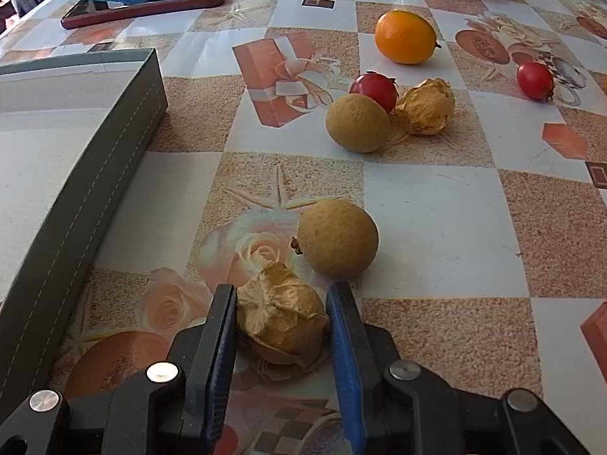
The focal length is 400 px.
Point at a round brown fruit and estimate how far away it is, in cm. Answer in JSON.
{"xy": [339, 240], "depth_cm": 12.3}
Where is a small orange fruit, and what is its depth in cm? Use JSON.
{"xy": [406, 39], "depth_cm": 20.7}
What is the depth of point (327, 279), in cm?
13.3
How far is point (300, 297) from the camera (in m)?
0.104
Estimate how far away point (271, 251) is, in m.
0.142
